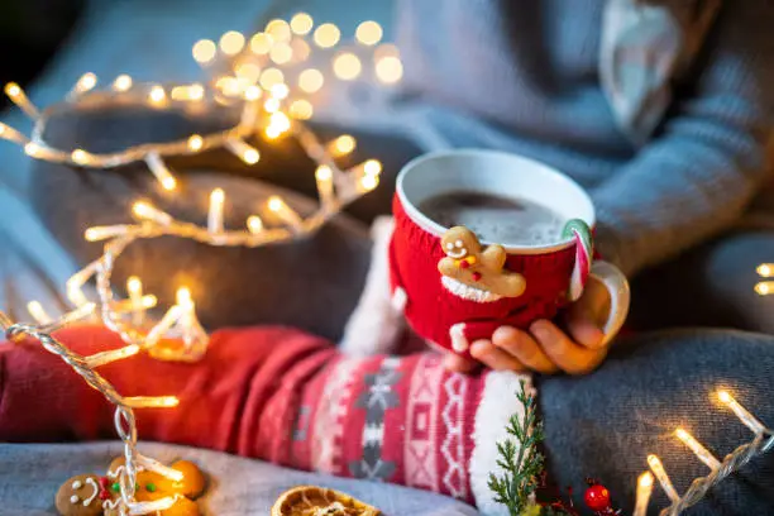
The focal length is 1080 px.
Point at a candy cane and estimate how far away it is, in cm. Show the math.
Position in the image: (581, 256)
Endpoints: (577, 300), (579, 219)
Span in pixels = sqrt((579 - 577)^2 + (300 - 219)^2) = 81 px
Physical span ≈ 4.1 cm
Depth = focal length * physical span / span in pixels = 1080 * 4.1 / 81 = 54.7 cm
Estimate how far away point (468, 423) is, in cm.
61.1
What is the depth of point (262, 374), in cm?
64.9
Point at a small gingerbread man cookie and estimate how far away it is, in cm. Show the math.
Position in the image: (477, 268)
Endpoints: (442, 243), (517, 296)
Span in pixels = sqrt((517 - 442)^2 + (296 - 243)^2) = 92 px
Physical span ≈ 4.6 cm
Depth = focal length * physical span / span in pixels = 1080 * 4.6 / 92 = 54.0 cm
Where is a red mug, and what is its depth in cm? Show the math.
Position in the image: (491, 271)
Endpoints: (392, 238), (625, 278)
Span in pixels = sqrt((625 - 392)^2 + (278 - 238)^2) = 236 px
Physical span ≈ 12.4 cm
Depth = focal length * physical span / span in pixels = 1080 * 12.4 / 236 = 56.7 cm
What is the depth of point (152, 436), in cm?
63.2
